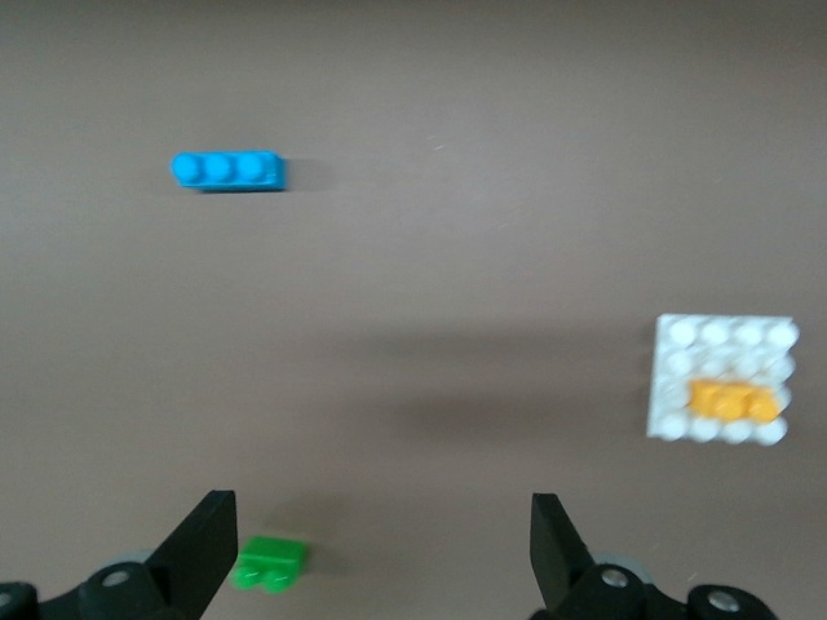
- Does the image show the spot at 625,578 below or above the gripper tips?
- Below.
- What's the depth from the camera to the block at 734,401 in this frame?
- About 0.472 meters.
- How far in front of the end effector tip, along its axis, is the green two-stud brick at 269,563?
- About 0.350 meters.
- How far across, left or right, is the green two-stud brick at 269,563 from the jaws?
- Left: 0.149 meters.
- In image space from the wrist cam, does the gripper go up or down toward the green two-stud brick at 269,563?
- Down.
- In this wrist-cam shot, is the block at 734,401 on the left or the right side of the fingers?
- Right.
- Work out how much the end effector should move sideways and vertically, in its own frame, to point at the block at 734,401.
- Right: 0.311 meters and down: 0.046 meters.
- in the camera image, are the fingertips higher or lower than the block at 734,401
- Lower.
